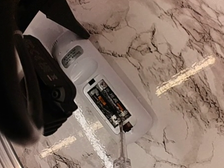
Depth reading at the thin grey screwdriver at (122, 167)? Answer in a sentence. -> In this image, the depth of the thin grey screwdriver at (122, 167) is roughly 9.5 cm.
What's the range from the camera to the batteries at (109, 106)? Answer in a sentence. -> The distance between the camera and the batteries at (109, 106) comes out to 16.5 cm.
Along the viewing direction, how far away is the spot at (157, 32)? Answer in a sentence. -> In this image, the depth of the spot at (157, 32) is roughly 17.7 cm.
